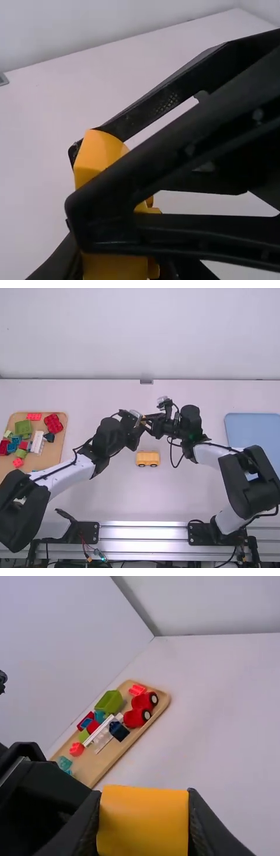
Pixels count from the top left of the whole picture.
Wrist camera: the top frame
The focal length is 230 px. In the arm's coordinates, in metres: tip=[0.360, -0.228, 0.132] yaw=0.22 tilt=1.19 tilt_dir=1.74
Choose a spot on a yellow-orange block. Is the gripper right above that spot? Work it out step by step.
Yellow-orange block: pixel (97, 153)
Spot straight below the gripper: (123, 224)
Error right in the image ≈ -0.012 m
Error up in the image ≈ 0.009 m
Image right, in the arm's axes = (cos(yaw), sin(yaw)) = (cos(0.22), sin(0.22)) = (0.976, 0.218)
Image up, in the arm's axes = (-sin(yaw), cos(yaw)) = (-0.218, 0.976)
Move = error right · image right + error up · image up = -0.012 · (0.976, 0.218) + 0.009 · (-0.218, 0.976) = (-0.014, 0.006) m
Target = tip + move = (0.360, -0.228) + (-0.014, 0.006) = (0.346, -0.222) m
Length of the move = √((-0.014)² + 0.006²) = 0.015 m
Lined up (within 0.02 m)? 0.015 < 0.02, so yes
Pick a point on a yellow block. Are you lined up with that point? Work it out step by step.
Yellow block: pixel (114, 266)
Spot straight below the gripper: (123, 224)
Error right in the image ≈ -0.004 m
Error up in the image ≈ -0.019 m
Image right, in the arm's axes = (cos(yaw), sin(yaw)) = (cos(0.22), sin(0.22)) = (0.976, 0.218)
Image up, in the arm's axes = (-sin(yaw), cos(yaw)) = (-0.218, 0.976)
Move = error right · image right + error up · image up = -0.004 · (0.976, 0.218) + (-0.019) · (-0.218, 0.976) = (0.000, -0.019) m
Target = tip + move = (0.360, -0.228) + (0.000, -0.019) = (0.360, -0.247) m
Length of the move = √(0.000² + (-0.019)²) = 0.019 m
Lined up (within 0.02 m)? 0.019 < 0.02, so yes
